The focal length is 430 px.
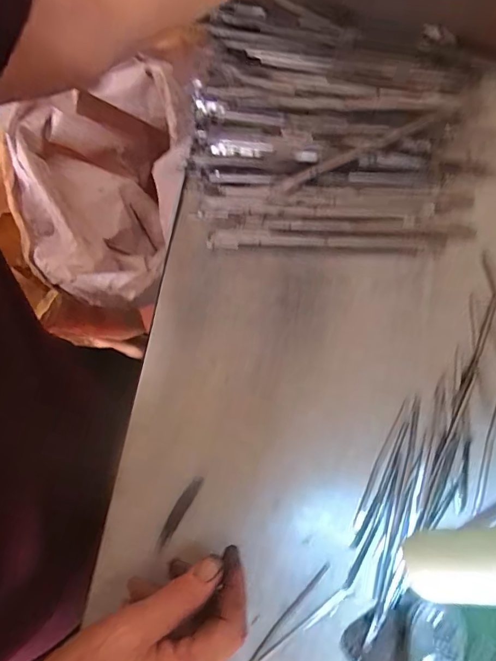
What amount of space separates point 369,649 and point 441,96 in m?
0.436

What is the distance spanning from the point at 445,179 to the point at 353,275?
11.8cm

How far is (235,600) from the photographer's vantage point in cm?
22.6

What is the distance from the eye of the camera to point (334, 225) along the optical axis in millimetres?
382

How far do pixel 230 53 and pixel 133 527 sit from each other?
0.403 meters

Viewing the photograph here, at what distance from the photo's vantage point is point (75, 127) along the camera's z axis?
1.879 ft

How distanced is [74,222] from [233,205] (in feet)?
0.955

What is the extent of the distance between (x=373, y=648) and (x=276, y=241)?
306mm

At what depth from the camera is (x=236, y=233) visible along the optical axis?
37.4 cm

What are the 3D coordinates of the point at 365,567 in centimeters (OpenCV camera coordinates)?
(8.0, 16.5, 28.9)

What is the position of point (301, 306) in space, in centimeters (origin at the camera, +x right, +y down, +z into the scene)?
(4.0, -1.6, 35.4)

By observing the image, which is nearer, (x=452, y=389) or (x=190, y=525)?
(x=190, y=525)

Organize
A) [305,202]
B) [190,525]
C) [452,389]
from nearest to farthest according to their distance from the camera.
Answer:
[190,525] → [452,389] → [305,202]

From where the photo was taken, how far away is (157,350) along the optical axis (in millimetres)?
342

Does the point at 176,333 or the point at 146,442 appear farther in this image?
the point at 176,333

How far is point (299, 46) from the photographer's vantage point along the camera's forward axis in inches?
16.32

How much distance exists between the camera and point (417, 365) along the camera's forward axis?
1.127 feet

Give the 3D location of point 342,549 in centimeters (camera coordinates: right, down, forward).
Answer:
(6.4, 15.3, 29.1)

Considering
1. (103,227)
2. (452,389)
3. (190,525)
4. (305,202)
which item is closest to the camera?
(190,525)

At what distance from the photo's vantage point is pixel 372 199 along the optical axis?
1.280ft

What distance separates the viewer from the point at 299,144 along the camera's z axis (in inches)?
15.52

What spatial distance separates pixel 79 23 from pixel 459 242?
320 mm

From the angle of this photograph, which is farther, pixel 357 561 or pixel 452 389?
pixel 452 389
